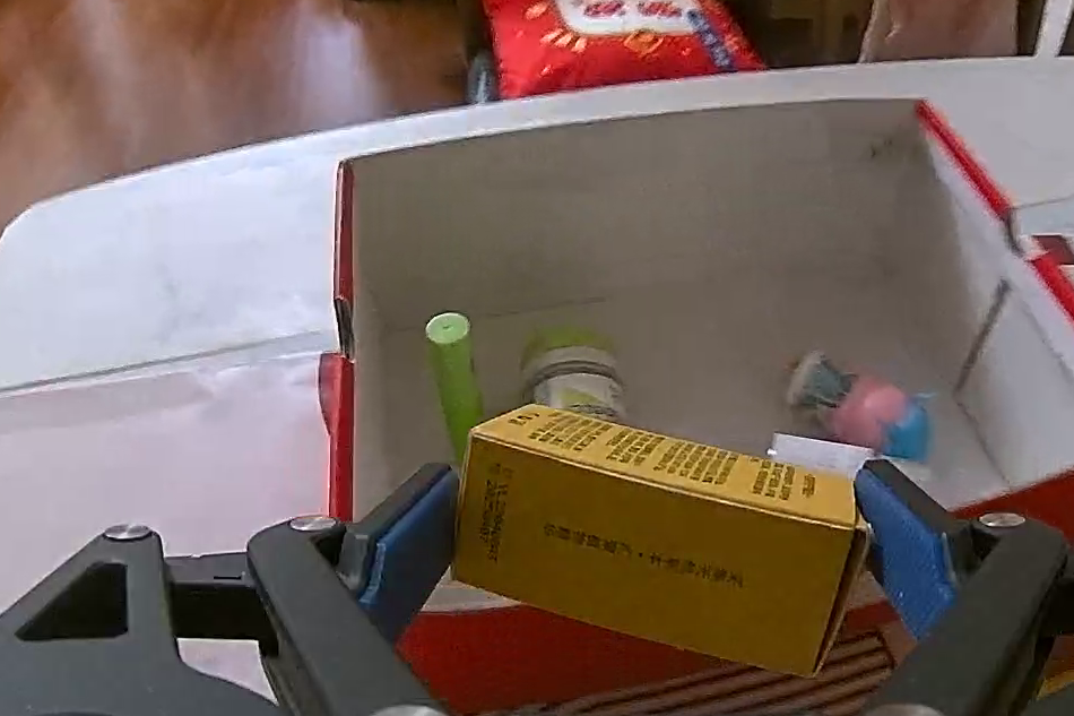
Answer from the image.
the cardboard box seen at (x=712, y=550) physical width	3.6 centimetres
depth order the green tube seen at (x=449, y=330) vs the cardboard box seen at (x=712, y=550) - farther	The green tube
